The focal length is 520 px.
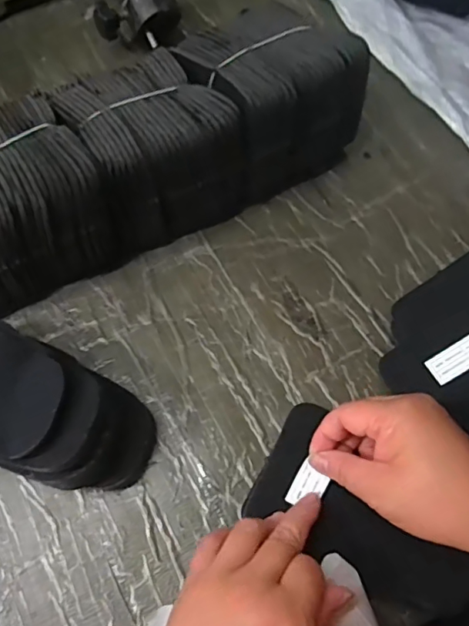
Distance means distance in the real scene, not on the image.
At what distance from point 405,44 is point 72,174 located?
38.8 centimetres

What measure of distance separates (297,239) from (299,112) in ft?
0.35

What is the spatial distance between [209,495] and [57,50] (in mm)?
497

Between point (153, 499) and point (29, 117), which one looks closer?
point (153, 499)

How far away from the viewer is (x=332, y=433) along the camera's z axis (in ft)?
1.09

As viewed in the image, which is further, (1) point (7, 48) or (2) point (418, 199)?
(1) point (7, 48)

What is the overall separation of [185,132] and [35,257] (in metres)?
0.15

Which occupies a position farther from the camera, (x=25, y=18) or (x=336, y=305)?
(x=25, y=18)

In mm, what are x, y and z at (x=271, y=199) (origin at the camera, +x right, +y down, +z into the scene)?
(34, -105, 502)

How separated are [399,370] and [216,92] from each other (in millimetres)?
261

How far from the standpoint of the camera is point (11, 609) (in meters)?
0.34

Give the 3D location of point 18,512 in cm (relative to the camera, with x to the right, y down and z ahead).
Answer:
(-16.6, 15.3, 37.4)

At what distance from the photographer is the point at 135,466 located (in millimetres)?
378

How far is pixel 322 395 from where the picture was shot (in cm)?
42.1

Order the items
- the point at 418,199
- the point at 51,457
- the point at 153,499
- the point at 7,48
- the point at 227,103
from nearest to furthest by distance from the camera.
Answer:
the point at 51,457
the point at 153,499
the point at 227,103
the point at 418,199
the point at 7,48

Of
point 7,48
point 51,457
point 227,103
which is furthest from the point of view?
point 7,48

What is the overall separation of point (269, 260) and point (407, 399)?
0.667ft

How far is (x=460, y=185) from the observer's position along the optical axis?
513 mm

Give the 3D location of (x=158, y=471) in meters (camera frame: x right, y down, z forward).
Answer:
(-0.060, 0.124, 0.393)

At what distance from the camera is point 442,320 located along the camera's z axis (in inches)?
15.63

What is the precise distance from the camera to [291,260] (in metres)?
0.47

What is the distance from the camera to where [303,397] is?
0.42m

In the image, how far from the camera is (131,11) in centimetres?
54.9
